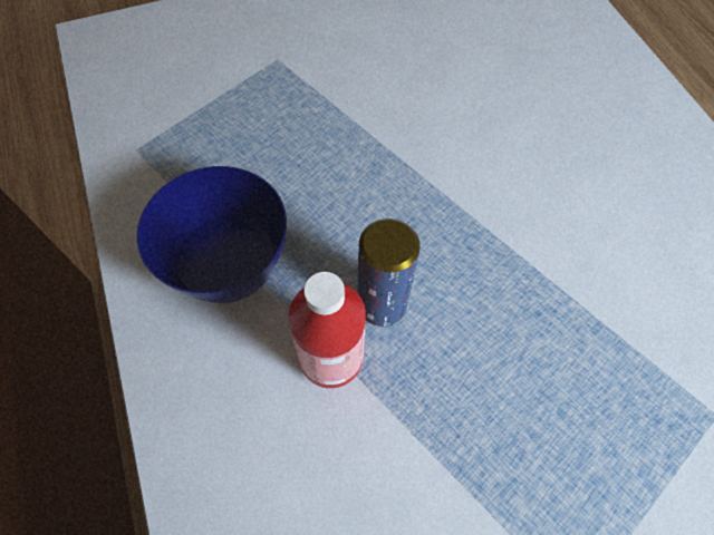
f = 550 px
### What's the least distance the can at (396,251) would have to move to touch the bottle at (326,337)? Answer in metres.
roughly 0.020 m

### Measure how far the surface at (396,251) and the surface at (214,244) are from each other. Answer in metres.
roughly 0.246 m

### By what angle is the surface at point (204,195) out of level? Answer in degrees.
roughly 73°

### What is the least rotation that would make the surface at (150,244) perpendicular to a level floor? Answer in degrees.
roughly 14°

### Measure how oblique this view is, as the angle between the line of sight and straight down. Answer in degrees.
roughly 27°

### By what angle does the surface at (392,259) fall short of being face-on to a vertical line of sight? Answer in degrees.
roughly 1°

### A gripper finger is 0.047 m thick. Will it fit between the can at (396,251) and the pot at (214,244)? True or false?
true

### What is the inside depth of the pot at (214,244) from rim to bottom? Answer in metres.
roughly 0.067 m

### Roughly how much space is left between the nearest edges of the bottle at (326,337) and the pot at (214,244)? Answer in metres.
roughly 0.058 m

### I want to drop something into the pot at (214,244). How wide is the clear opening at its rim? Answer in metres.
roughly 0.145 m

